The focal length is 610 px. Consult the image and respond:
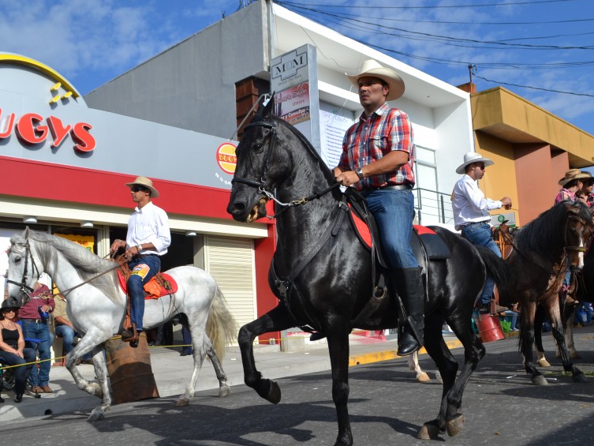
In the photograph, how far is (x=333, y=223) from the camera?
4501mm

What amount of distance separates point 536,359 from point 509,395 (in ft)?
9.47

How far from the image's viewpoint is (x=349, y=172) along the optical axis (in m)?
4.54

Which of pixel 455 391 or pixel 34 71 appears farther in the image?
pixel 34 71

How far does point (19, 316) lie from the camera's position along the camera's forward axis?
10637 millimetres

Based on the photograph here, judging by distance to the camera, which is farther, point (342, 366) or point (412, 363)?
point (412, 363)

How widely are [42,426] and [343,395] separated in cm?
460

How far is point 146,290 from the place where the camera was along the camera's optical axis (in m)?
8.36

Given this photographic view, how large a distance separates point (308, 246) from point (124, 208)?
1100 centimetres

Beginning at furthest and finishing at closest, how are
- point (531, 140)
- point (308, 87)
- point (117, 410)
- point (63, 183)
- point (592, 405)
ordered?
point (531, 140) → point (308, 87) → point (63, 183) → point (117, 410) → point (592, 405)

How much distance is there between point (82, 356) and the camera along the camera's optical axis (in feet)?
25.2

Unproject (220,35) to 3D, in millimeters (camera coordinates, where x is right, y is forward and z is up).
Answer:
(-2544, 20659, 6253)

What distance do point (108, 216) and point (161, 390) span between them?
5649mm

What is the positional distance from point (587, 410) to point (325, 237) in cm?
303

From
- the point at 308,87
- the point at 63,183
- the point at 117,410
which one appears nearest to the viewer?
the point at 117,410

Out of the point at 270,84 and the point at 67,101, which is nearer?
the point at 67,101

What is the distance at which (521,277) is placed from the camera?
26.0 ft

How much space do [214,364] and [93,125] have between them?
7791mm

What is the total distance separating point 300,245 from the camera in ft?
14.3

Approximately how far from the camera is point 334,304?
14.1 feet

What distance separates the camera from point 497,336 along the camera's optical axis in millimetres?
10974

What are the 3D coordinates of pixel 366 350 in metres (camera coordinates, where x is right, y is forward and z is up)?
(1.72, 14.83, -3.16)

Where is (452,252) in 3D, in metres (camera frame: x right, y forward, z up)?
(1.38, 5.32, -0.26)
